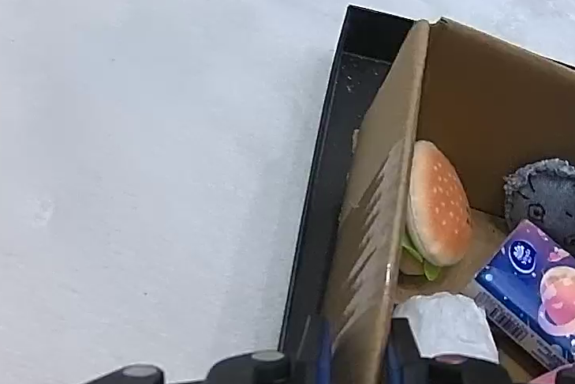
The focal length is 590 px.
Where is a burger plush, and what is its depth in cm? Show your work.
Location: (439, 225)
Edge pixels: (432, 279), (446, 157)
Size in the image = sqrt((446 - 432)^2 + (279 - 157)^2) = 123 px
True size: about 5.0 cm
Distance = focal length * true size / size in the image = 590 * 5.0 / 123 = 24.0 cm
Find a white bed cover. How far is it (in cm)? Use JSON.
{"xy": [28, 115], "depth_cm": 27.4}
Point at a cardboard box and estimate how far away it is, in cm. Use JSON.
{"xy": [496, 107], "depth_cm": 24.2}
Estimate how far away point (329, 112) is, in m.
0.31
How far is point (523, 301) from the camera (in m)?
0.23
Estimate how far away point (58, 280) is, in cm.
22.4
